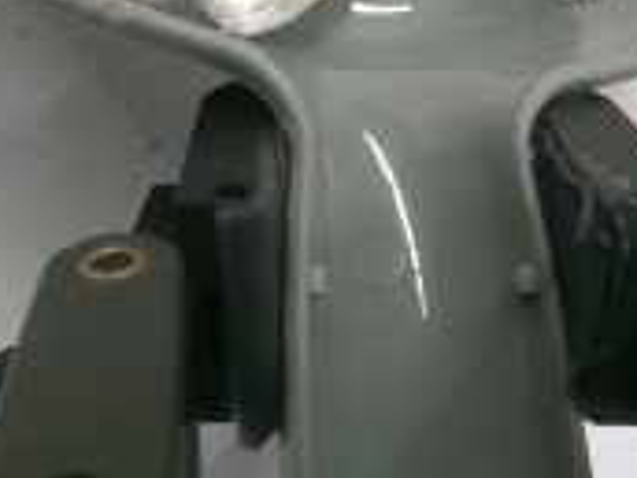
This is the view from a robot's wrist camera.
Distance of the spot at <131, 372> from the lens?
6 centimeters.

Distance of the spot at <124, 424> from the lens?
6 centimeters.

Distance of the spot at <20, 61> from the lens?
14 centimeters.

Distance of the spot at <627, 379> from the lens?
8 centimeters.

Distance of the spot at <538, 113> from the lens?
10 centimeters.

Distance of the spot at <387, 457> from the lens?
8 centimeters.

